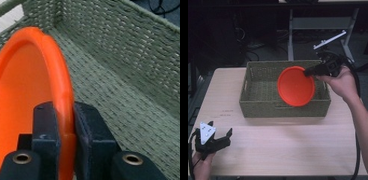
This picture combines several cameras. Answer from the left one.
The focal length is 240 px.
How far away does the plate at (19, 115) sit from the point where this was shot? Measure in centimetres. 20.2 cm
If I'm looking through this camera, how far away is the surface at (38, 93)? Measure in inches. 7.2 in
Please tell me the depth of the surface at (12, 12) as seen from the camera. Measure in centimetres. 51.0 cm
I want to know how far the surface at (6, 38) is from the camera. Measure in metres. 0.397 m
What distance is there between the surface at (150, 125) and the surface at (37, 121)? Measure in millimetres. 321 mm
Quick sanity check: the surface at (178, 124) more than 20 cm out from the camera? Yes
